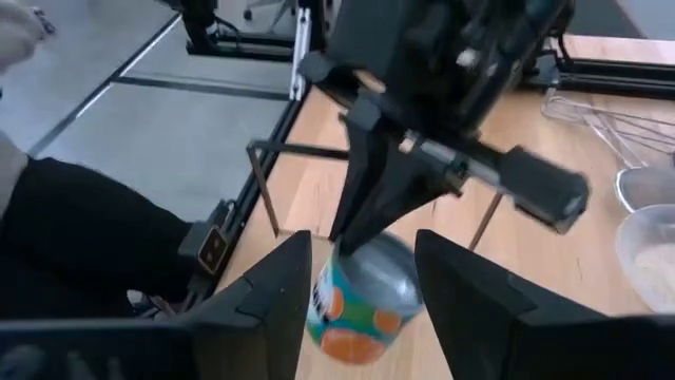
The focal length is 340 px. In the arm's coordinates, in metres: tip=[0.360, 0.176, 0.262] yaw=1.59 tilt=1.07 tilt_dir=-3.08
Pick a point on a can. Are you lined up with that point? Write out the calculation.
Can: at (366, 295)
Spot straight below the gripper: (369, 345)
Gap right in the picture ≈ 0.000 m
Gap up in the picture ≈ 0.021 m
Picture right, in the arm's axes = (cos(yaw), sin(yaw)) = (cos(1.59), sin(1.59)) = (-0.019, 1.000)
Picture up, in the arm's axes = (-sin(yaw), cos(yaw)) = (-1.000, -0.019)
Move = gap right · picture right + gap up · picture up = 0.000 · (-0.019, 1.000) + 0.021 · (-1.000, -0.019) = (-0.021, 0.000) m
New position = tip + move = (0.360, 0.176) + (-0.021, 0.000) = (0.339, 0.176) m
Distance to move = √((-0.021)² + 0.000²) = 0.021 m
Lined up (within 0.02 m)? 0.021 ≥ 0.02, so no
